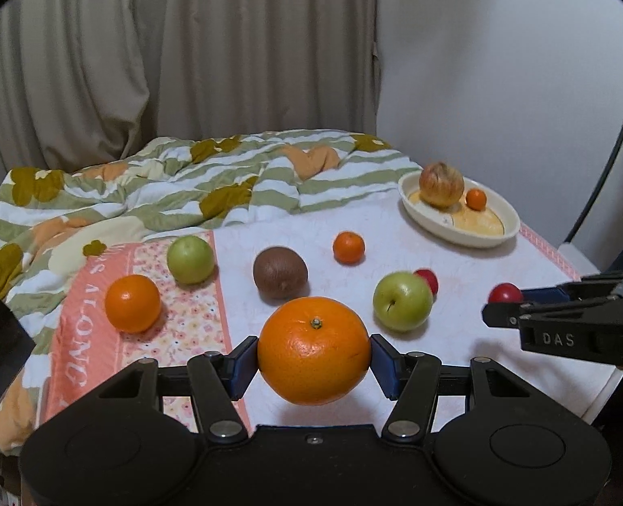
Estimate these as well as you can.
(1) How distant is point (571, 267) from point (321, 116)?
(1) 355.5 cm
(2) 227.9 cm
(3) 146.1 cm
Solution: (3) 146.1 cm
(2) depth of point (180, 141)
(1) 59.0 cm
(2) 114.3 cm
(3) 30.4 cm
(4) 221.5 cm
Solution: (2) 114.3 cm
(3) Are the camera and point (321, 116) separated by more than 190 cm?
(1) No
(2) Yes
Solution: (1) No
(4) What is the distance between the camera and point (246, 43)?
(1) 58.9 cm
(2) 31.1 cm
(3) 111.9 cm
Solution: (3) 111.9 cm
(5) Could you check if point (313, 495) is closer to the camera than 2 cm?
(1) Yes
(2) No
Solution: (2) No
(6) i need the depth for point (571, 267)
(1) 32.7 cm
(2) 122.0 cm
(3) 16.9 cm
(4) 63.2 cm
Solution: (1) 32.7 cm
